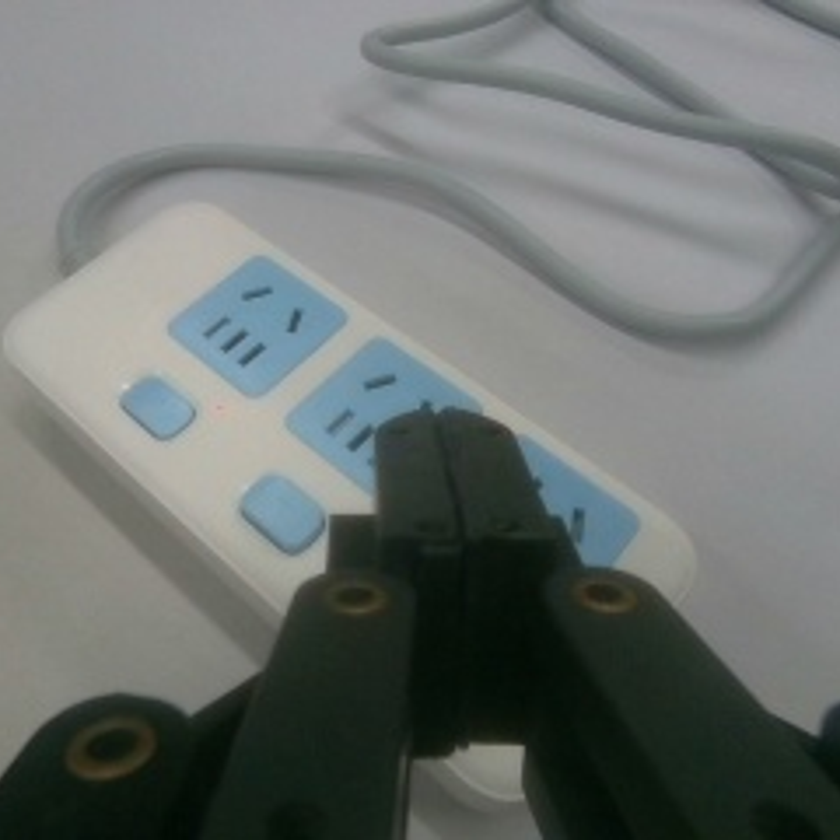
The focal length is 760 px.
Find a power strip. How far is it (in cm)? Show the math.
Pixel: (215, 369)
Edges: (250, 599), (423, 348)
Size in pixels = sqrt((423 - 250)^2 + (599 - 348)^2) = 305 px
Actual size ≈ 7.2 cm
Depth = focal length * actual size / size in pixels = 760 * 7.2 / 305 = 17.9 cm
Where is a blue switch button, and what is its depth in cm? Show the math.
Pixel: (281, 512)
Edges: (253, 484), (310, 541)
Size in pixels = sqrt((310 - 253)^2 + (541 - 484)^2) = 81 px
Actual size ≈ 1.8 cm
Depth = focal length * actual size / size in pixels = 760 * 1.8 / 81 = 16.9 cm
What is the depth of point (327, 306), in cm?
19.4
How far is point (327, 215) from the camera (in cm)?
25.2
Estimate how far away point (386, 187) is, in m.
0.258
